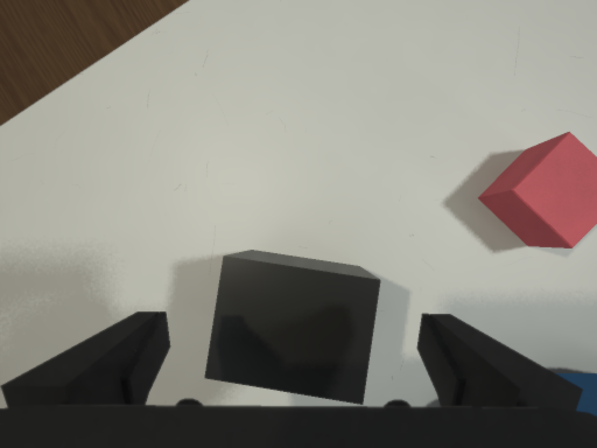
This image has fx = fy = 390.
Input: Along the hand's up/down axis, how far is the spot at pixel (504,209) from the gripper's pointing line?
Output: up by 3 mm
Input: From the tips of the fingers, how far is it to the block at (547,194)?
Output: 152 mm
Input: In the wrist view, how should the gripper be shifted to sit in line with the spot at pixel (503,183)?
Output: right by 114 mm, then up by 17 mm
Input: Is the spot at pixel (504,209) sitting left or right of the fingertips?
Output: right
Input: Relative to the gripper's current aim, how far over and up or down is the spot at pixel (348,36)?
Output: right by 32 mm, then up by 94 mm
Input: gap between jaw tips and the block at (293,324)?
Output: 44 mm
Input: What depth would a depth sensor at the camera report for the spot at pixel (503,183)?
Output: 214 mm
Input: How far is the spot at pixel (504,209) beyond where the jaws currently end, along the gripper axis?
Output: 106 mm
